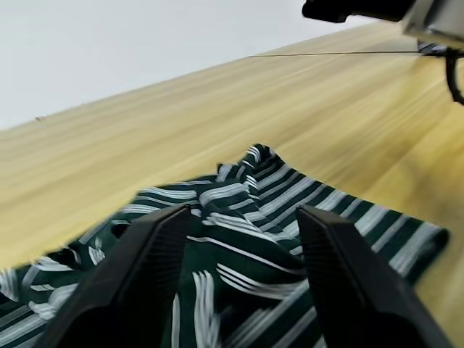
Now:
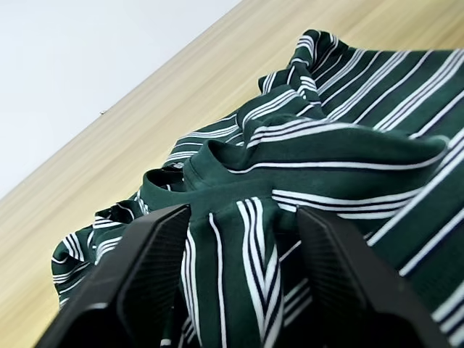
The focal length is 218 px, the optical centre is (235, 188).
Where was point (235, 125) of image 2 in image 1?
[195, 195]
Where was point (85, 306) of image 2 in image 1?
on the gripper
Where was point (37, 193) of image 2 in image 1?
out of view
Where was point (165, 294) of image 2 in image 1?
on the gripper
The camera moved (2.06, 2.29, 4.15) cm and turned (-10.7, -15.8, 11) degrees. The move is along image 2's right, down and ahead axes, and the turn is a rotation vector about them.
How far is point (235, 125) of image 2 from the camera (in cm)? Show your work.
In image 1: (195, 195)
Lens distortion: small
Corrected for the turn = (195, 195) rotated by (10.7, 15.8, -11) degrees = (253, 156)
Disparity in y = 156 − 125 = 31 px
Pixels from centre = 156 − 188 = -32 px
Depth = (focal length × move down − pixels from centre × move ahead) ÷ disparity = (218 × 2.29 − (-32) × 4.15) ÷ 31 = (499.22 − (-132.8)) ÷ 31 = 632.02 ÷ 31 = 20.4 cm
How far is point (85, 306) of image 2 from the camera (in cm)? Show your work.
In image 1: it moves with the camera, so can't triangulate
Depth ≈ 4.9 cm
